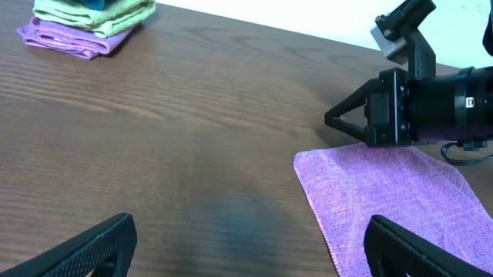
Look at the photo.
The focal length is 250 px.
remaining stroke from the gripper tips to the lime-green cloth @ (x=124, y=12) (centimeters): 36
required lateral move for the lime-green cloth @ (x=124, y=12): left
